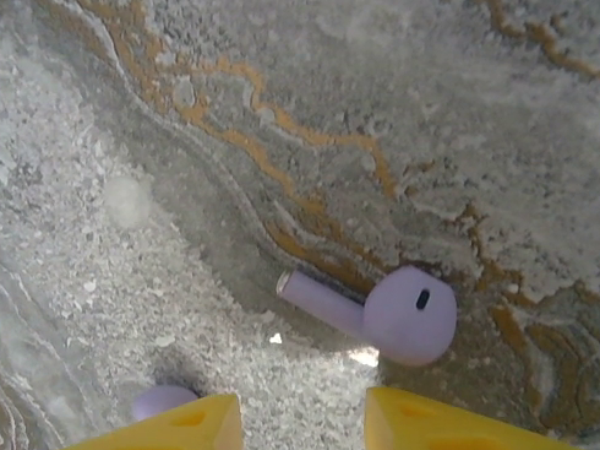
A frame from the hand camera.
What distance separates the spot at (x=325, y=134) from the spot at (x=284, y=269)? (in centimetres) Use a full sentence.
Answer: The distance of the spot at (x=325, y=134) from the spot at (x=284, y=269) is about 2.8 centimetres.
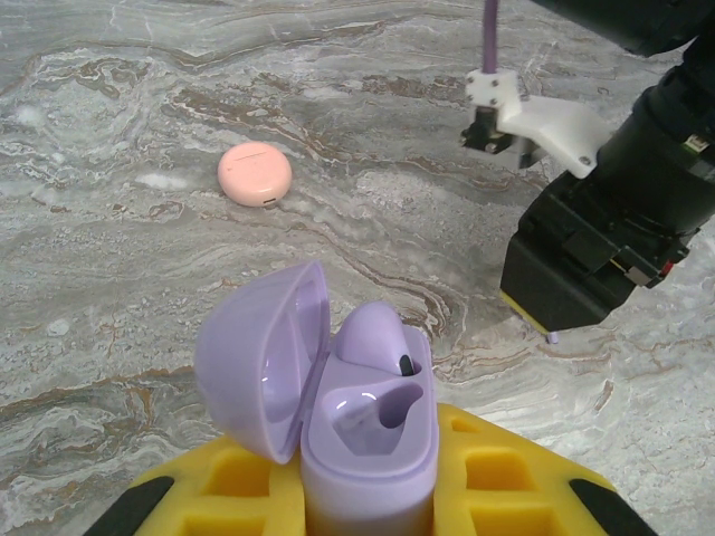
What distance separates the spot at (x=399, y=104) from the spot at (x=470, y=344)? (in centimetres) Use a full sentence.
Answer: The distance of the spot at (x=399, y=104) from the spot at (x=470, y=344) is about 22.3 centimetres.
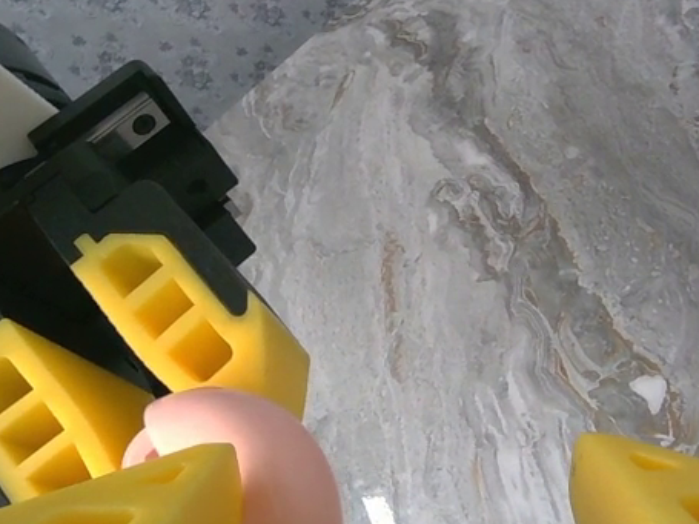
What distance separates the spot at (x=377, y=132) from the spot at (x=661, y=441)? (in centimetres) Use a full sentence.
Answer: The distance of the spot at (x=377, y=132) from the spot at (x=661, y=441) is about 34.6 centimetres.
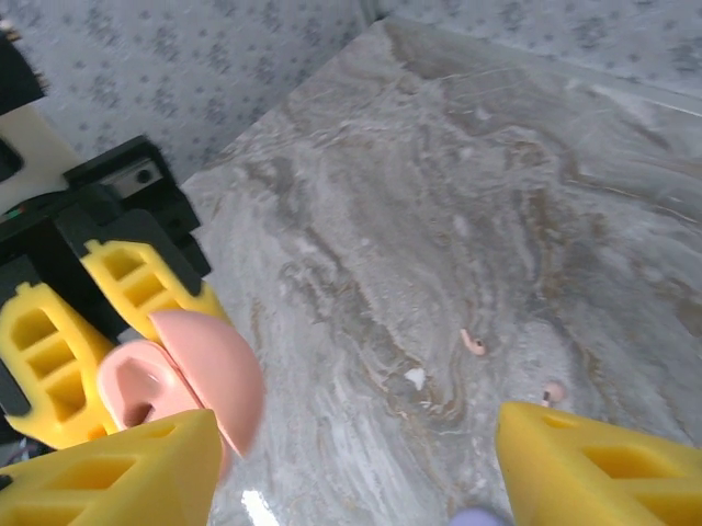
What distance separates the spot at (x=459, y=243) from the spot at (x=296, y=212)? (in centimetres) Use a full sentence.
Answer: The distance of the spot at (x=459, y=243) from the spot at (x=296, y=212) is about 23.1 centimetres.
